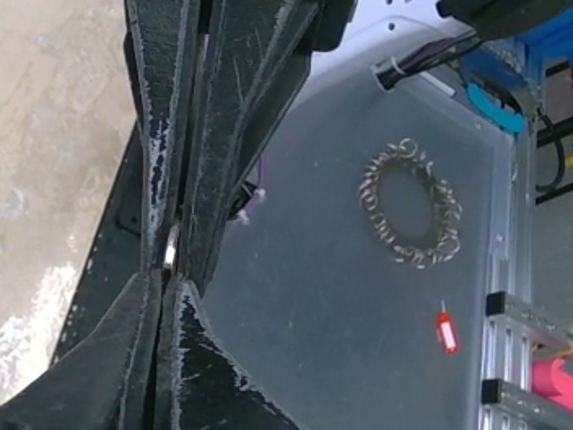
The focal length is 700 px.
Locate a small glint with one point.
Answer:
[171,248]

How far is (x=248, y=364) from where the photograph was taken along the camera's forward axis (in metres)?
0.701

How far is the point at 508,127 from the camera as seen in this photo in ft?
3.550

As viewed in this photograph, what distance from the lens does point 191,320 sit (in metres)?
0.113

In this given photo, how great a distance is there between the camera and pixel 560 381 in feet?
3.198

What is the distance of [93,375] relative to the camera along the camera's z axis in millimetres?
89

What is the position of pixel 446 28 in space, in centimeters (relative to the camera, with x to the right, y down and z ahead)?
(11.0, -13.1, 49.8)

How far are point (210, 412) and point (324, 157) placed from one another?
0.769 metres

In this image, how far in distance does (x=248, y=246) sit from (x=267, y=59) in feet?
1.965

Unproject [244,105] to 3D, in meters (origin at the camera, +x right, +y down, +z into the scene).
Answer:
(-0.009, -0.023, 0.144)

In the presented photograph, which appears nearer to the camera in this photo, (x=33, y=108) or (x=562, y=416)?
(x=33, y=108)

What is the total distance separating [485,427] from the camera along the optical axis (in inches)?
34.44

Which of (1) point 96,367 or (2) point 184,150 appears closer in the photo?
(1) point 96,367

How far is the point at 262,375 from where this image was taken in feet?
2.323

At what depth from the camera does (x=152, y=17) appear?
0.139 meters

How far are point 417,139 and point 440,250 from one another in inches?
5.96

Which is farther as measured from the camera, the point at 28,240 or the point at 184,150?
the point at 28,240

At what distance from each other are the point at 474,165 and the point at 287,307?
1.327 ft
